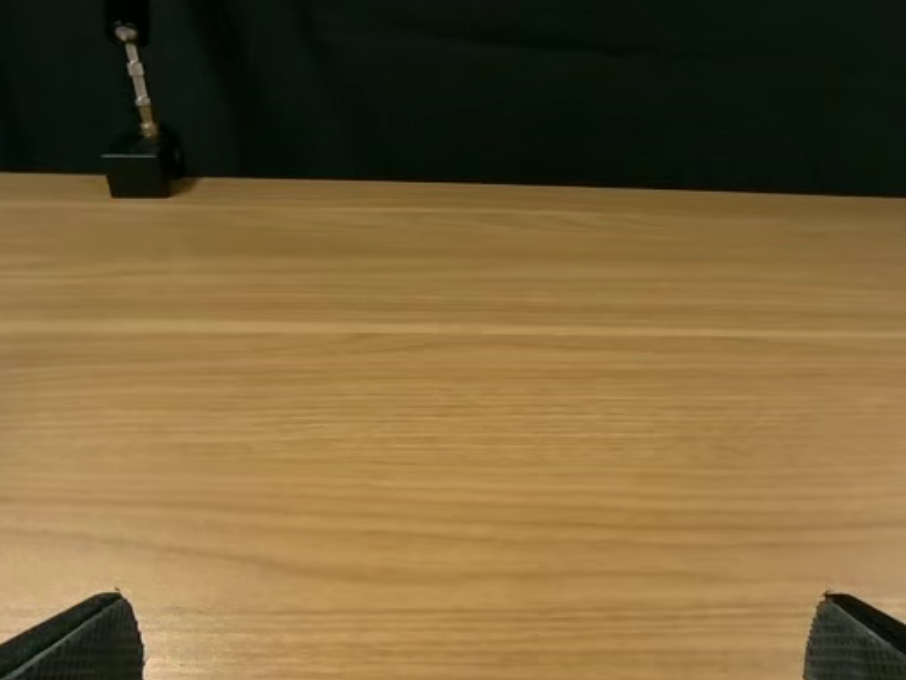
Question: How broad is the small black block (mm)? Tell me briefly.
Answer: Close to 63 millimetres.

